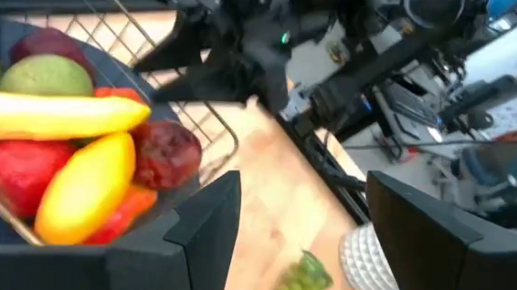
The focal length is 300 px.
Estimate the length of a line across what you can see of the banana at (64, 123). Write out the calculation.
Actual size ≈ 3.6 cm
Edges: (63, 138), (66, 96)
Size in pixels = √((66 - 63)² + (138 - 96)²) = 42 px
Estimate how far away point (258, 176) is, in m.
0.542
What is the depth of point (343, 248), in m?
0.584
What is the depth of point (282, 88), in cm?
23.6
